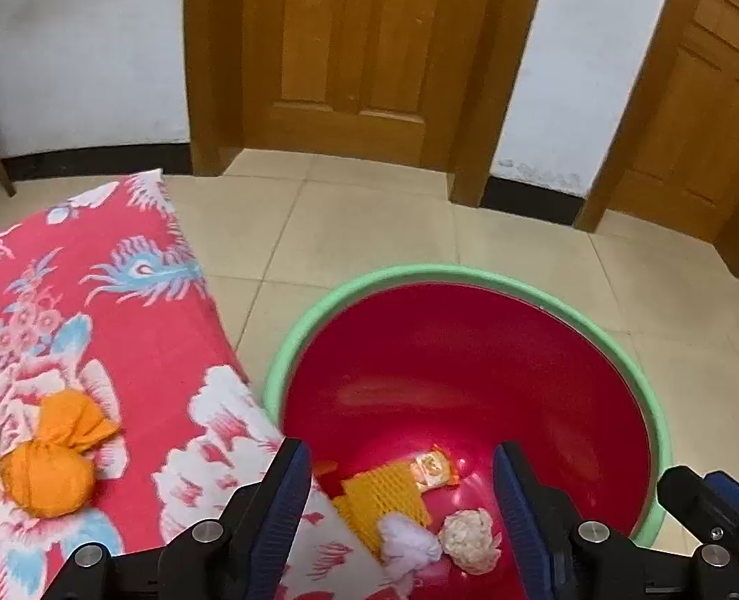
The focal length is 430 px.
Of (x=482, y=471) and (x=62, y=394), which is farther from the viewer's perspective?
(x=482, y=471)

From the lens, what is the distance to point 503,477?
0.101m

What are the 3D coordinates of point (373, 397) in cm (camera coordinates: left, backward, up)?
(-0.3, -36.8, -8.5)

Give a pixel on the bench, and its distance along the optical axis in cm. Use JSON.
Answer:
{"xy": [70, 308], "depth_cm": 22.5}

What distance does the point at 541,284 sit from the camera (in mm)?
1132

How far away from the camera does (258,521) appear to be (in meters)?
0.078

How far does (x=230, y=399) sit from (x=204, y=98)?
1.280 meters

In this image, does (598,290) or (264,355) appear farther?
(598,290)

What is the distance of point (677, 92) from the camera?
1087 mm

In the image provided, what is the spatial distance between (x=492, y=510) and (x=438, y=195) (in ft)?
3.775

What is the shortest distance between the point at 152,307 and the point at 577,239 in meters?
1.378

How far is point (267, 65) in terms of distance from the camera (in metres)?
1.286

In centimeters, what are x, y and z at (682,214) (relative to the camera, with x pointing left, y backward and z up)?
(-130.3, -142.6, 39.9)

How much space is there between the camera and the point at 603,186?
1.232 m

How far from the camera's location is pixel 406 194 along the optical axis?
1.373 meters

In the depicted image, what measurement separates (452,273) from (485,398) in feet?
0.479

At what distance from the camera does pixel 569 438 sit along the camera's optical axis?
1.008 ft

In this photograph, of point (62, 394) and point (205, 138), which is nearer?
point (62, 394)
